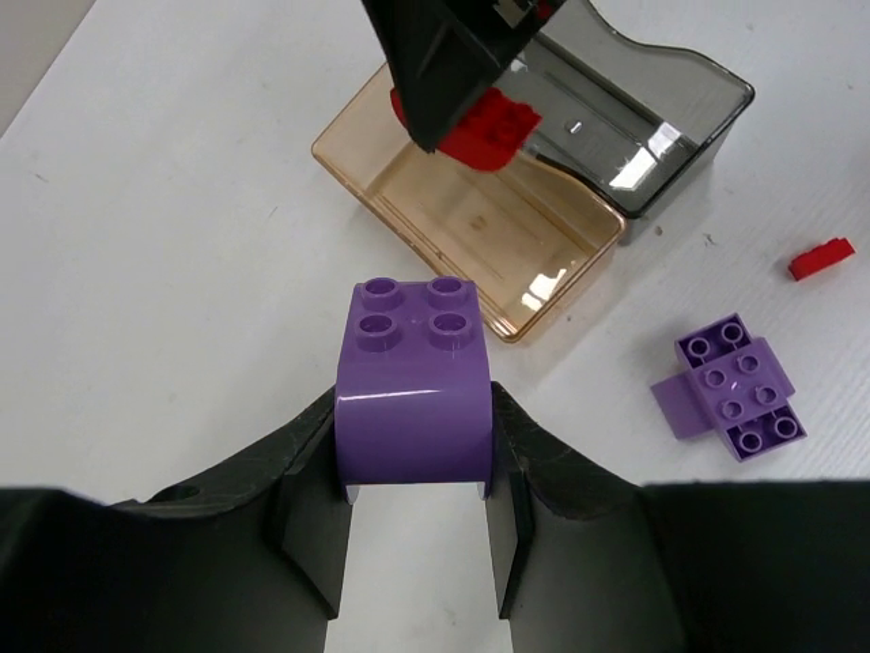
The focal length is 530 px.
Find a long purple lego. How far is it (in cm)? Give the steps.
Pixel: (732, 393)
Edges: (694, 332), (755, 455)
Span in the image = √((755 − 694)² + (455 − 332)²) = 137 px
True span ≈ 6.2 cm
Distance from the camera = focal length × true span / span in the image = 530 × 6.2 / 137 = 24.0 cm
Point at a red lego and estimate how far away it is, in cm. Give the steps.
Pixel: (494, 129)
Edges: (466, 164), (513, 102)
Span in the image = √((513 − 466)² + (164 − 102)²) = 78 px
True span ≈ 3.3 cm
Distance from the camera = focal length × true span / span in the image = 530 × 3.3 / 78 = 22.4 cm
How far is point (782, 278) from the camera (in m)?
0.281
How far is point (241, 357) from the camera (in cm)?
36.4
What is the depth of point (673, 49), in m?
0.257
